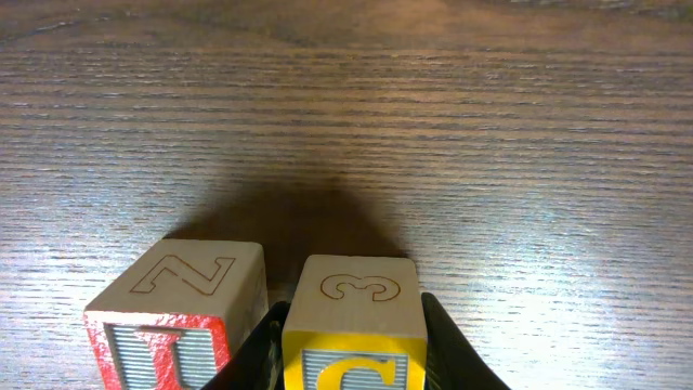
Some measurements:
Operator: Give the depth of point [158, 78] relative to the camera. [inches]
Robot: 3.3 inches.
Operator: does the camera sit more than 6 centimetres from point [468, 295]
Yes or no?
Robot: Yes.
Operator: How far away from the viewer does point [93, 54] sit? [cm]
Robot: 8.4 centimetres.
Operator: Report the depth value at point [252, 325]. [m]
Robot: 0.090 metres.
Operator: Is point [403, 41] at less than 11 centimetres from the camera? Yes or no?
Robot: Yes.
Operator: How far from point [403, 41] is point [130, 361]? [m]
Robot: 0.094 metres.
